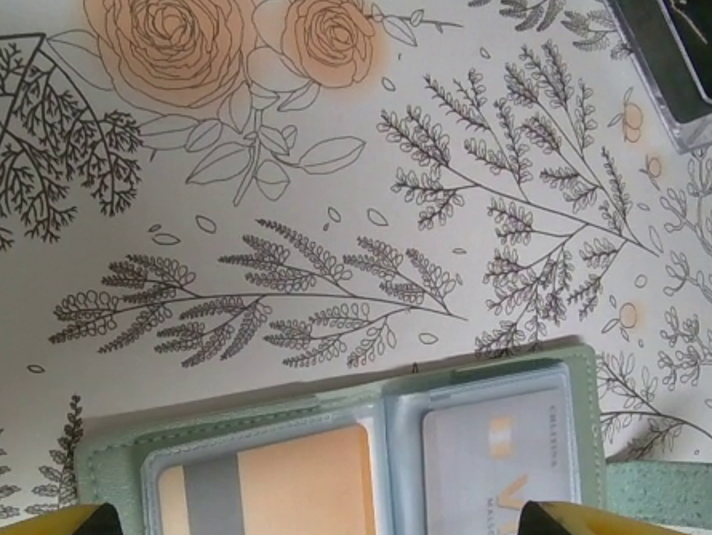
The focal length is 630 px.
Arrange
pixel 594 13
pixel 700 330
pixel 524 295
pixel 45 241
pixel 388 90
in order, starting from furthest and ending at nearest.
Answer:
pixel 700 330 > pixel 594 13 > pixel 524 295 > pixel 388 90 > pixel 45 241

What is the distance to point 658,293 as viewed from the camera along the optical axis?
0.23 meters

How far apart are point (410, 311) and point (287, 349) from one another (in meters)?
0.04

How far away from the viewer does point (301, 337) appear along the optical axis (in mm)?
157

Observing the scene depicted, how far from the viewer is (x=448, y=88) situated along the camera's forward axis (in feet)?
0.61

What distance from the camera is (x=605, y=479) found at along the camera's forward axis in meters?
0.20

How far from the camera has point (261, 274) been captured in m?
0.15

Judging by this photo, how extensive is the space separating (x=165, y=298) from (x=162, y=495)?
0.142 ft

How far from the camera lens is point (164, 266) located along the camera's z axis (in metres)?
0.14

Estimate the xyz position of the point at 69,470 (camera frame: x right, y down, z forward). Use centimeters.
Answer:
(-6.1, 4.3, 12.7)

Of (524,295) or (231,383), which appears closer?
(231,383)

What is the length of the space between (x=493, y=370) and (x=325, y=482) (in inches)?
2.47

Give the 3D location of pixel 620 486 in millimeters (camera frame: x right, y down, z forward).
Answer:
(88, 73, 210)

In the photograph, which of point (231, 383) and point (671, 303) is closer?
point (231, 383)

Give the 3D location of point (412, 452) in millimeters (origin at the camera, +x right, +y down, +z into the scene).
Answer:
(15, 48, 162)

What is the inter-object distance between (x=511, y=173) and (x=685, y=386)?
11.2 cm

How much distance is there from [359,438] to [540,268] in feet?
0.28

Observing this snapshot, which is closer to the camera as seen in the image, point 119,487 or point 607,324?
point 119,487

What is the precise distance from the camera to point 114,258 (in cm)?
13.4

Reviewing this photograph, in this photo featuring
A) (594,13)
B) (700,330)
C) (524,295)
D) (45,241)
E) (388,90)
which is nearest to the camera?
(45,241)

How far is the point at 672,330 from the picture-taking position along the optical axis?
23.5 centimetres

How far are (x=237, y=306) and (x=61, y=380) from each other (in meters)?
0.04

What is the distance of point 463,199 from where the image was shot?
0.612 ft
